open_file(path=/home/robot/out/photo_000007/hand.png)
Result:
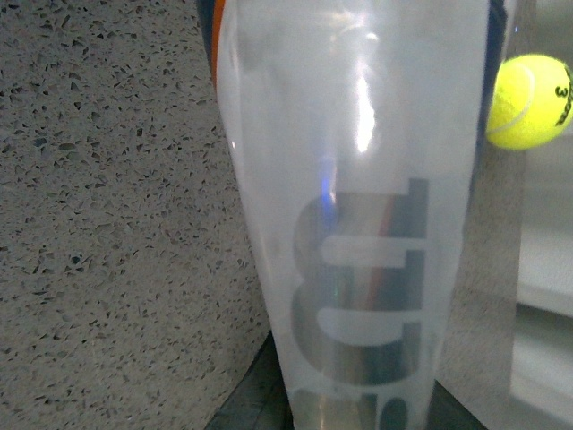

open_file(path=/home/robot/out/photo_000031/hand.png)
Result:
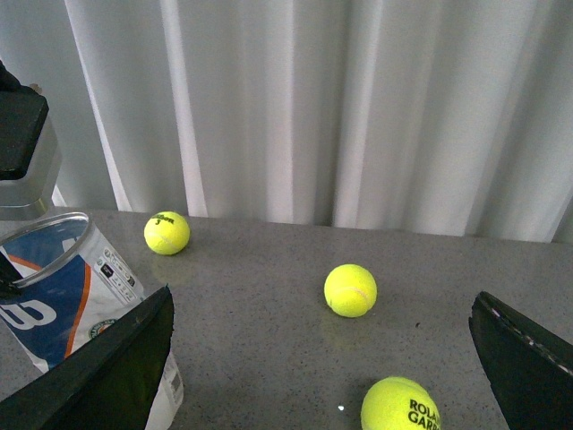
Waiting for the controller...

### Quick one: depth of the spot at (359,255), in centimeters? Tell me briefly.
Approximately 59 cm.

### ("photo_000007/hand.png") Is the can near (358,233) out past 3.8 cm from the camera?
yes

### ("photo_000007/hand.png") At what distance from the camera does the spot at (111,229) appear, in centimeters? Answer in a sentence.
I'd estimate 13 cm.

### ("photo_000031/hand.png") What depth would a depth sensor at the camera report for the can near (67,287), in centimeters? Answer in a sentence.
It's roughly 21 cm from the lens.

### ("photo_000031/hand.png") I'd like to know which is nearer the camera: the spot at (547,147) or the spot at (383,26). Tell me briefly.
The spot at (383,26), it seems.

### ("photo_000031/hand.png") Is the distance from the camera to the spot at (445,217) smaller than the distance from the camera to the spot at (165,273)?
no

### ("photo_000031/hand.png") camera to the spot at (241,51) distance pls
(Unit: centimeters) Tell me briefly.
Roughly 54 cm from the viewpoint.

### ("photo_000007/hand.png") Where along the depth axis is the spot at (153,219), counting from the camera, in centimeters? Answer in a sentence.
I'd say 14 cm.

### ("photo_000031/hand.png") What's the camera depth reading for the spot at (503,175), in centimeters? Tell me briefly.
About 62 cm from the camera.

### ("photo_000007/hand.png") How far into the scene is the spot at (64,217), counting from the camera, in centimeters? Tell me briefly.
Roughly 12 cm.

